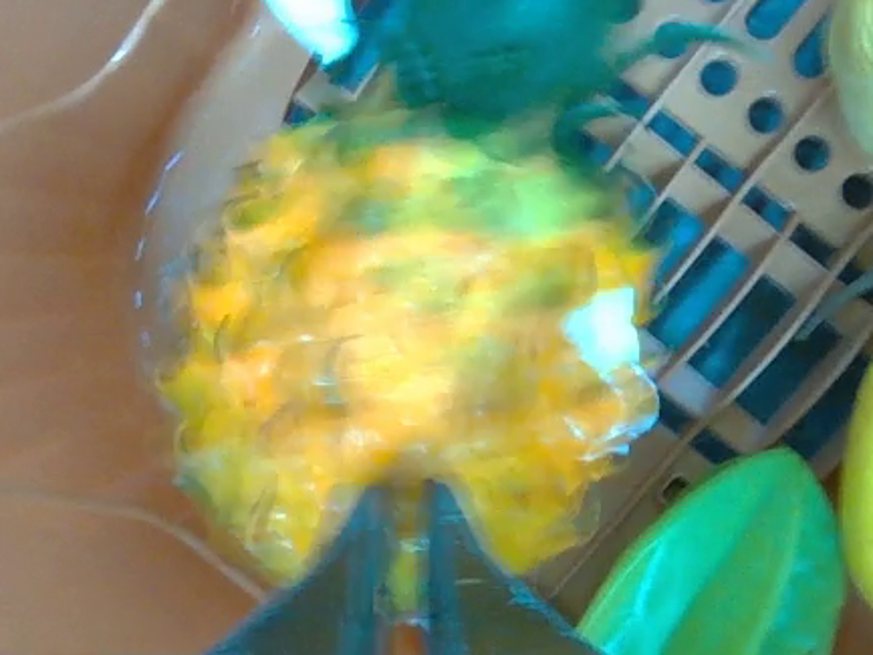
sensor-to-pineapple distance (centimeters):
14.1
